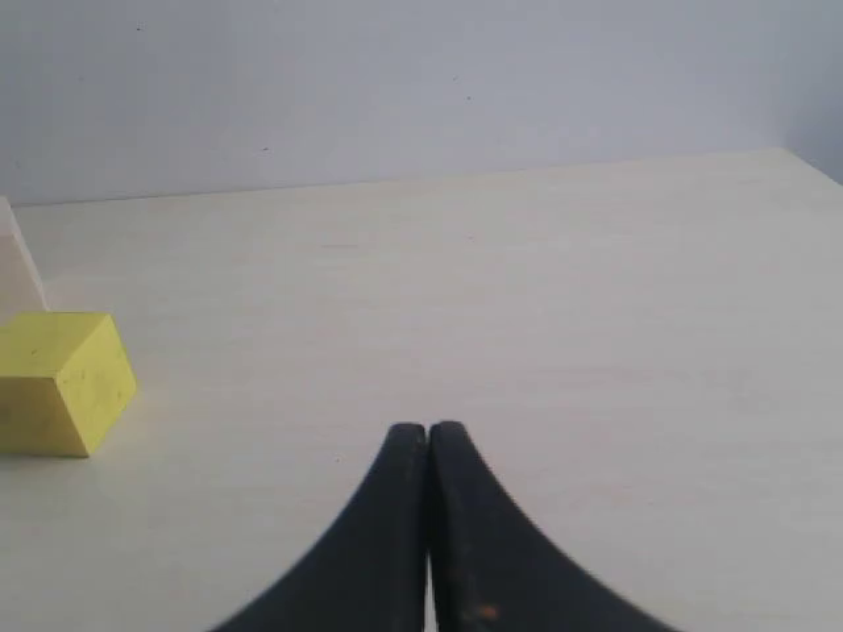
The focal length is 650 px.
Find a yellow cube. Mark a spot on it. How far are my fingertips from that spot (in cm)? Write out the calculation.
Where the fingertips would meet: pixel (428, 473), depth ≈ 12.0 cm
Yellow cube: pixel (59, 381), depth ≈ 35.0 cm
Ahead = object depth - fingertip depth = 35.0 - 12.0 = 23.0 cm
Right of the fingertips ≈ -19.4 cm
Down from the fingertips ≈ 1.5 cm
Distance = sqrt(ahead^2 + right^2 + down^2) = sqrt(23.0^2 + (-19.4)^2 + 1.5^2) = 30.1 cm
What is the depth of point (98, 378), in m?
0.38
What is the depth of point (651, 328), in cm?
44.9
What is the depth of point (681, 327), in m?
0.45
